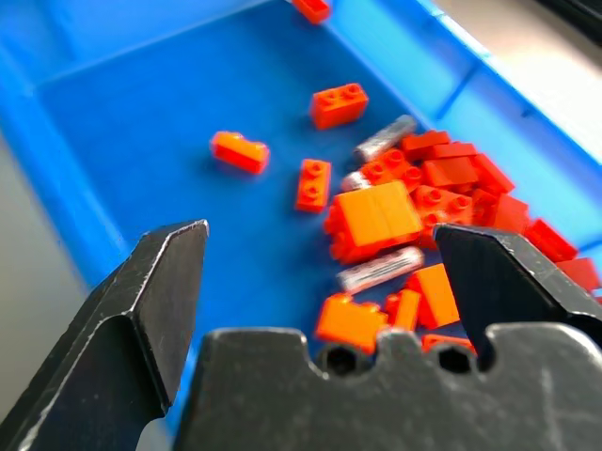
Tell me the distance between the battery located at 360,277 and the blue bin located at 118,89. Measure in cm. 18.1
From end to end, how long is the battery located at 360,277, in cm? 4.6
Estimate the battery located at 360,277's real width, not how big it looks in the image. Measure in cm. 1.2
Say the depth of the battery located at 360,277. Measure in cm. 18.0
